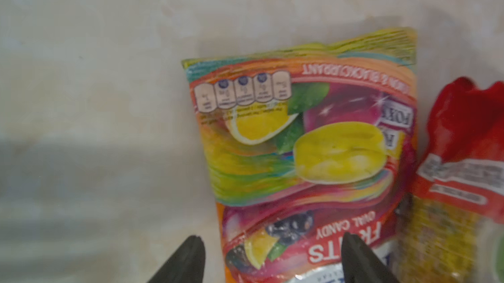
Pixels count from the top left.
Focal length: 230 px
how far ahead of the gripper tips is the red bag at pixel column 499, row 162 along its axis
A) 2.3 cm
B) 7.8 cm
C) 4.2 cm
A)
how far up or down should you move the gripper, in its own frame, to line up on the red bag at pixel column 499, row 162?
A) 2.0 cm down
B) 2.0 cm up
B)
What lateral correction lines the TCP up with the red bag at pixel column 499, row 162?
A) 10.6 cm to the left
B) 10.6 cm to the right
B)
